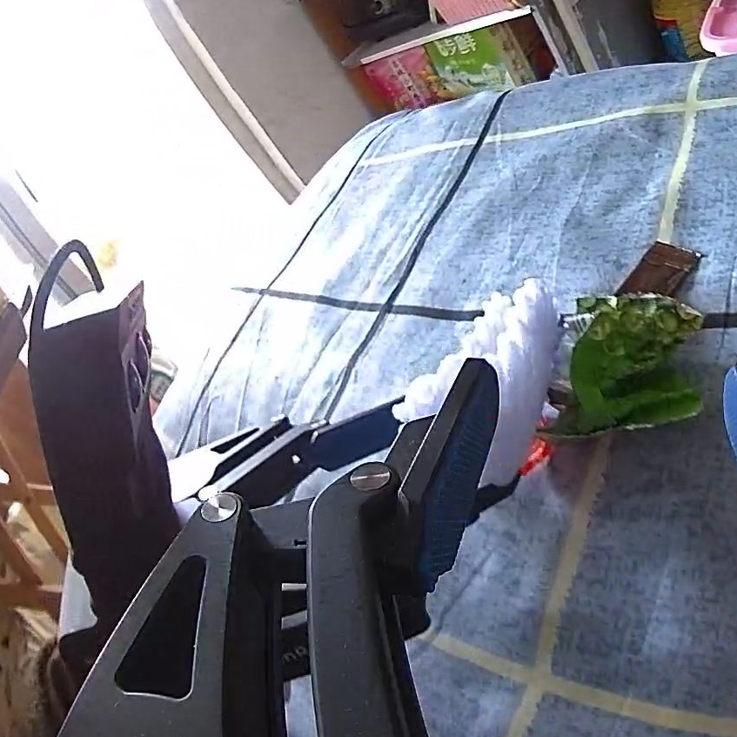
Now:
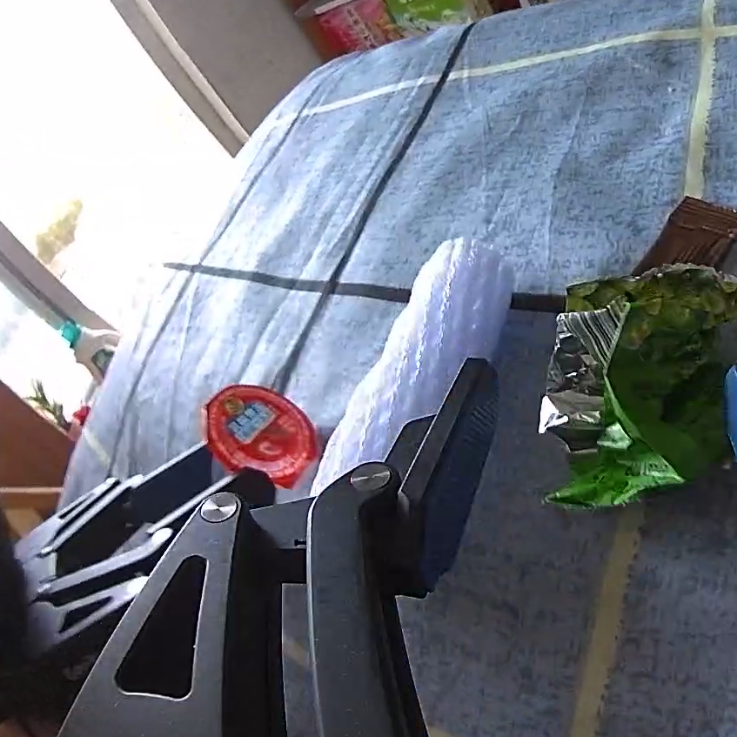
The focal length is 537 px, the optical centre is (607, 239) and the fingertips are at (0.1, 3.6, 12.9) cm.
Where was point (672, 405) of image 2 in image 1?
[627, 390]
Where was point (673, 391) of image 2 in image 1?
[628, 379]
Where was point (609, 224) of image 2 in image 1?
[600, 261]
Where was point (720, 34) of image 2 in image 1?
[700, 107]
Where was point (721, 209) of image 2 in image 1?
[682, 250]
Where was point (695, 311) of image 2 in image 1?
[648, 323]
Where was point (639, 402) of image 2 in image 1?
[603, 378]
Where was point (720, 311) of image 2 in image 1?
[673, 329]
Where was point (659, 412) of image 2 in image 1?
[617, 386]
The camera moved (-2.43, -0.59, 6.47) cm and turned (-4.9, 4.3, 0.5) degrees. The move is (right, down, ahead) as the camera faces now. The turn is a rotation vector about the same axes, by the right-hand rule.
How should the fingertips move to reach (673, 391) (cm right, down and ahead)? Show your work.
In image 1: (628, 379)
Lens distortion: small
With the camera's turn undone = (628, 379) rotated by (4.9, -4.3, -0.5) degrees = (589, 331)
Disparity in x = 589 - 673 = -84 px
Pixels from centre = 589 - 607 = -18 px
Depth = (focal length * move right - pixels from centre * move ahead) / disparity = (537 * (-2.43) - (-18) * 6.47) / (-84) = (-1304.91 - (-116.46)) / (-84) = -1188.45 / (-84) = 14.1 cm
Right of the camera ~ 1.8 cm
Down from the camera ~ 4.1 cm
From the fingertips = (right, down, depth) - fingertips = (1.8, 4.1, 14.1) - (0.1, 3.6, 12.9) = (1.7, 0.5, 1.2) cm
Between the fingers? maybe
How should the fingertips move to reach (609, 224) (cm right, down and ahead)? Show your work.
In image 1: (600, 261)
Lens distortion: small
With the camera's turn undone = (600, 261) rotated by (4.9, -4.3, -0.5) degrees = (560, 215)
Disparity in x = 560 - 609 = -49 px
Pixels from centre = 560 - 607 = -47 px
Depth = (focal length * move right - pixels from centre * move ahead) / disparity = (537 * (-2.43) - (-47) * 6.47) / (-49) = (-1304.91 - (-304.09)) / (-49) = -1000.82 / (-49) = 20.4 cm
Right of the camera = (x - centre x) * depth / focal length = (609 - 607) * 20.4 / 537 = 0.1 cm
Down from the camera = (y - centre y) * depth / focal length = (224 - 239) * 20.4 / 537 = -0.6 cm
From the fingertips = (right, down, depth) - fingertips = (0.1, -0.6, 20.4) - (0.1, 3.6, 12.9) = (0.0, -4.2, 7.5) cm
Between the fingers? no
